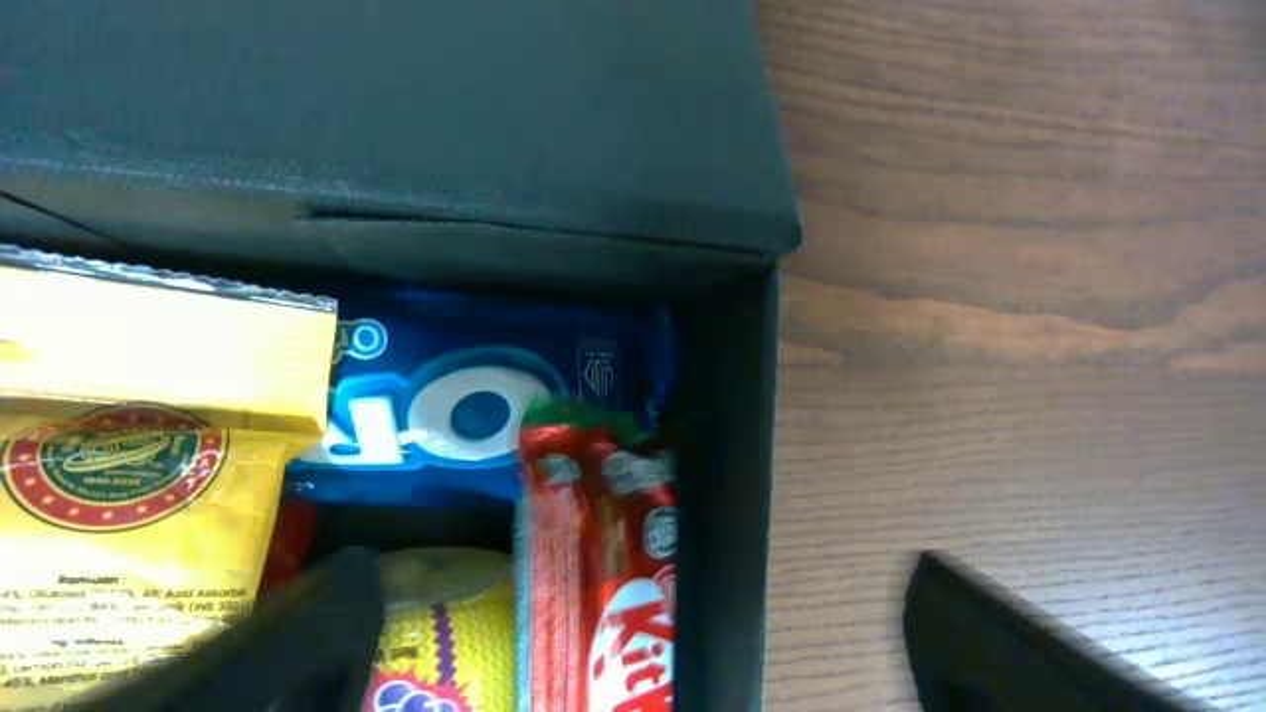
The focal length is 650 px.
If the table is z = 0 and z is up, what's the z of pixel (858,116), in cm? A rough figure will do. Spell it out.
zero centimetres
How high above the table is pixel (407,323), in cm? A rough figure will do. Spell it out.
four centimetres
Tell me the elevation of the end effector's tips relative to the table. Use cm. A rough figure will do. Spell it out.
nine centimetres
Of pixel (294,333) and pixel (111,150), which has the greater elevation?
pixel (111,150)
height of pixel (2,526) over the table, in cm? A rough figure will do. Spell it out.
six centimetres
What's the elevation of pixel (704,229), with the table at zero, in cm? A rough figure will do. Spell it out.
eight centimetres
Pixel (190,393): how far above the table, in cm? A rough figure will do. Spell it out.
five centimetres
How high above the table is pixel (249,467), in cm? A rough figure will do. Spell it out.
five centimetres
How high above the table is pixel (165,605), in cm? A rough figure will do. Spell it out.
six centimetres
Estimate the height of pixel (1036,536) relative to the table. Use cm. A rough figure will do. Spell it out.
zero centimetres
